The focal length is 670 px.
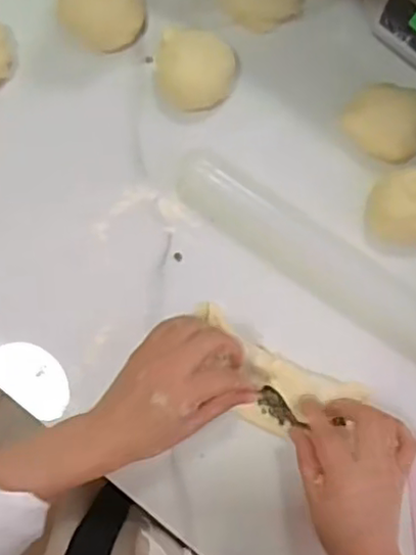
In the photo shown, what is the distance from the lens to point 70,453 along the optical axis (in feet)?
1.451

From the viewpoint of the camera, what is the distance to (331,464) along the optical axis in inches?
19.35

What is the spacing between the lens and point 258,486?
55.2 centimetres

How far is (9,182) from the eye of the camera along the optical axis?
0.576m

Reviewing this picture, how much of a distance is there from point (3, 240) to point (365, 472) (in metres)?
0.350

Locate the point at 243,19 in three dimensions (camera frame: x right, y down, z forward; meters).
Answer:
(0.031, -0.222, 0.584)

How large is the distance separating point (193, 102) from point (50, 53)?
0.139 m

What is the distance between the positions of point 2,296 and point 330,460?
30.2 centimetres

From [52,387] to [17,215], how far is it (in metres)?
0.152

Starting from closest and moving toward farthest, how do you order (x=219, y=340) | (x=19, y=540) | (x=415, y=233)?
(x=19, y=540)
(x=219, y=340)
(x=415, y=233)

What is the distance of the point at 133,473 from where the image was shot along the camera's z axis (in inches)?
21.44

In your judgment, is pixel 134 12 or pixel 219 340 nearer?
pixel 219 340

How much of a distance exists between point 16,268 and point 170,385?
19.5 centimetres

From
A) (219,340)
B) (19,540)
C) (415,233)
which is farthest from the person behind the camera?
(415,233)

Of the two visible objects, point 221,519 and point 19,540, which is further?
point 221,519

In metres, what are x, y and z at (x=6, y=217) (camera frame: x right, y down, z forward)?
(-0.174, -0.052, 0.574)

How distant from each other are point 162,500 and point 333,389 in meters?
0.170

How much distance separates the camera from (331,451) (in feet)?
1.615

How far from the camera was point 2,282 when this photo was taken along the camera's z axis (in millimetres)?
568

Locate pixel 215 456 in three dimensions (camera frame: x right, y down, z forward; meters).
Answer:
(0.006, 0.150, 0.554)

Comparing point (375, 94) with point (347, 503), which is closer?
point (347, 503)

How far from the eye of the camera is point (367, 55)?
1.986ft

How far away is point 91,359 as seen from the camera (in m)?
0.562
